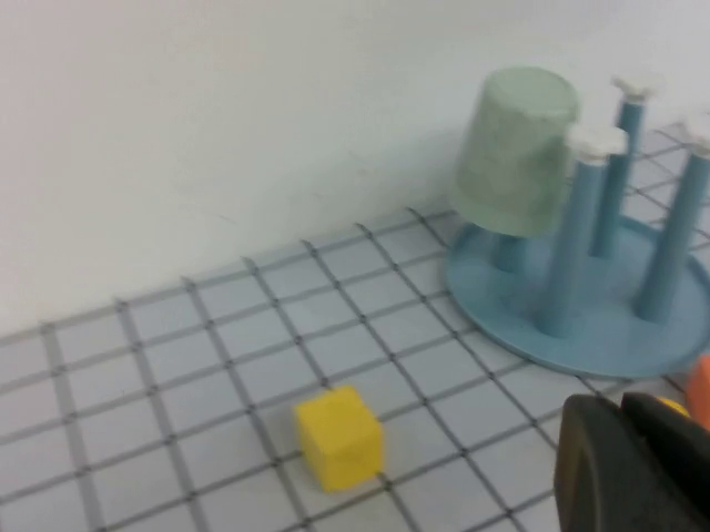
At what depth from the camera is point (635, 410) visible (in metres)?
0.105

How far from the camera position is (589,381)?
0.429 m

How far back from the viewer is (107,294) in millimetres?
499

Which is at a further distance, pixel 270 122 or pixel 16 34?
pixel 270 122

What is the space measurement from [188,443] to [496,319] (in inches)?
8.67

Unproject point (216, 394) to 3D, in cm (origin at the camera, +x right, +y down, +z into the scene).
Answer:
(-9.1, 7.8, 43.5)

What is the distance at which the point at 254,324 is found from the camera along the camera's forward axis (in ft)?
1.596

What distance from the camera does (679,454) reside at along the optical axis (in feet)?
0.307

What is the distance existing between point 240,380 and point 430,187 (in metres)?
0.253

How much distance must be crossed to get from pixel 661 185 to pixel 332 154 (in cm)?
31.0

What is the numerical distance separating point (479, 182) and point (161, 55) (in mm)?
213

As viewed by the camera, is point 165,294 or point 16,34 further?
point 165,294

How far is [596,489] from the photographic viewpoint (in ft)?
0.283

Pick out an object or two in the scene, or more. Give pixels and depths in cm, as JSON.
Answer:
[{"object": "stand", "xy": [598, 338], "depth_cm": 45.4}]

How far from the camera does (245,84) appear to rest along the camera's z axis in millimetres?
454

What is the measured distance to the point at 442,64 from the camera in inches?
20.52

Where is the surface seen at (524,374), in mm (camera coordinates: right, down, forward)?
(107, 66, 436)
